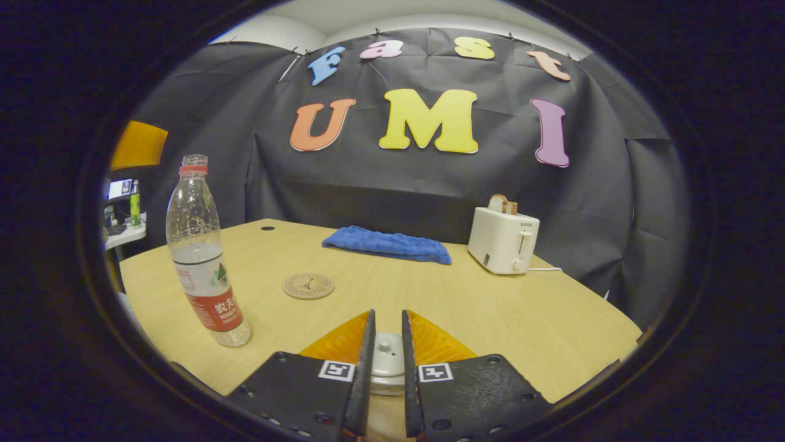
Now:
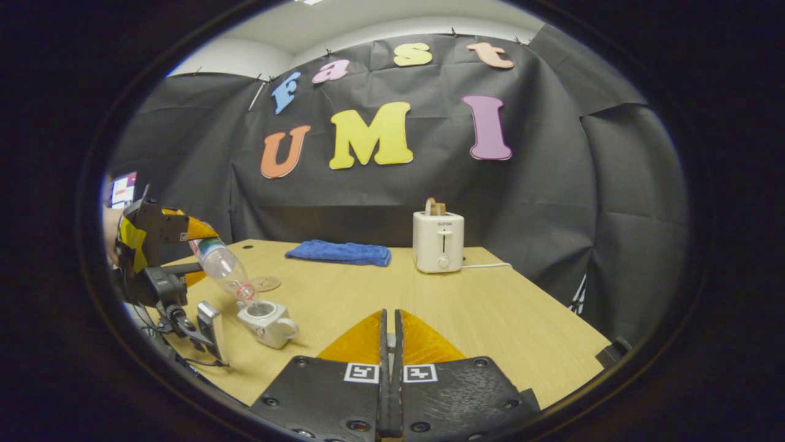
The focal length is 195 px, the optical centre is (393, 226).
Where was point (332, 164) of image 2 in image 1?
[383, 143]
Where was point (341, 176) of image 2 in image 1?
[391, 157]
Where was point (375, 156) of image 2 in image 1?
[435, 141]
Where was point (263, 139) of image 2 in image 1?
[295, 109]
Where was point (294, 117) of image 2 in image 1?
[335, 90]
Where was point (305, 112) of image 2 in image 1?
[350, 85]
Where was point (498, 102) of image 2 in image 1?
[561, 110]
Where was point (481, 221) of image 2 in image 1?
hidden
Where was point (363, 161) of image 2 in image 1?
[421, 144]
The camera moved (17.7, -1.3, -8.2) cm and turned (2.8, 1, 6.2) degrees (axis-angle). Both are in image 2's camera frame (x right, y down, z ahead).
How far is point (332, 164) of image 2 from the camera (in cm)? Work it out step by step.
Match in image 1: (383, 143)
Lens distortion: too large to triangulate
Depth by eye ~ 77.1 cm
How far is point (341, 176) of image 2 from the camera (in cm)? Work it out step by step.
Match in image 1: (391, 157)
Lens distortion: too large to triangulate
Depth by eye ~ 76.4 cm
